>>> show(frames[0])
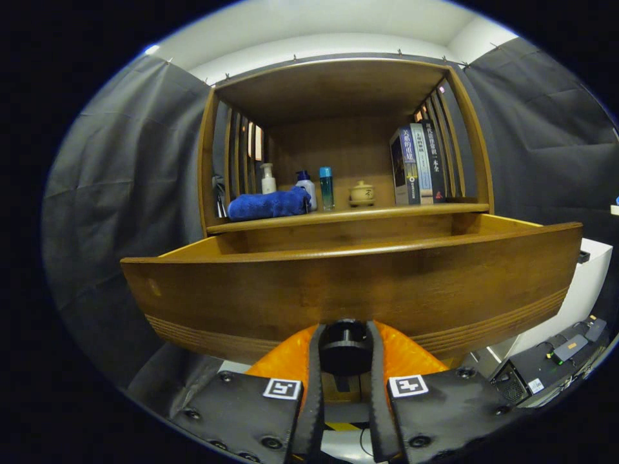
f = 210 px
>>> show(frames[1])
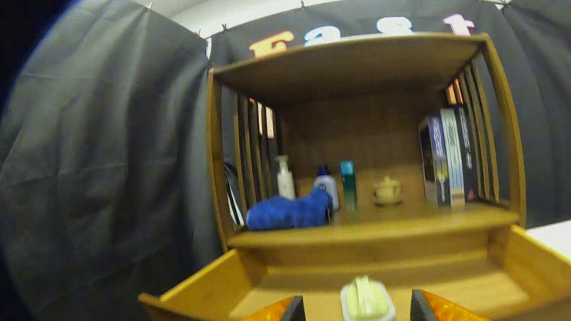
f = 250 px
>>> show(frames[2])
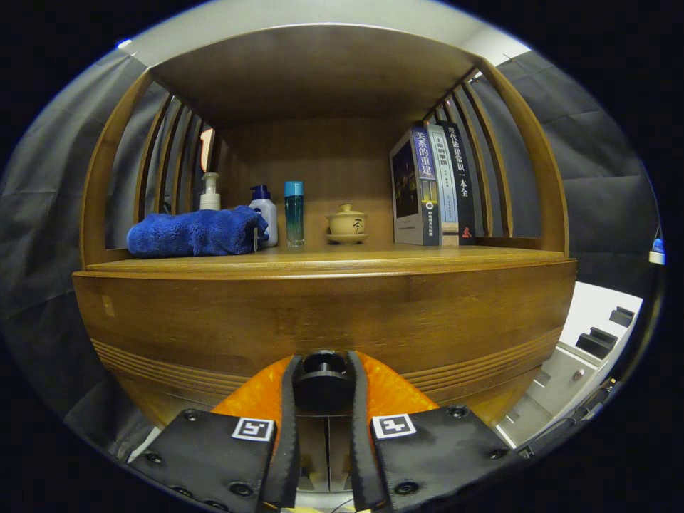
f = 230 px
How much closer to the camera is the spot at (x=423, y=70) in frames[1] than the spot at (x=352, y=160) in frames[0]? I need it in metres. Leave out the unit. 0.166
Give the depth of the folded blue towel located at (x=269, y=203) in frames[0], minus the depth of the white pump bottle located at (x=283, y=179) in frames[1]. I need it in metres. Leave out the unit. -0.300
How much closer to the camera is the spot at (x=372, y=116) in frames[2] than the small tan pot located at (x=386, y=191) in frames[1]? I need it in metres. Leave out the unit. 0.131
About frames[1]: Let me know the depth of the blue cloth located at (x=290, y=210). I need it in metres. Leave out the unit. 0.520
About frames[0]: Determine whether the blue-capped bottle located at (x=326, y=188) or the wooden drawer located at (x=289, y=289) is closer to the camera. wooden drawer
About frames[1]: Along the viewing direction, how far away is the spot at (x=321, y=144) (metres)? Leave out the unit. 0.818
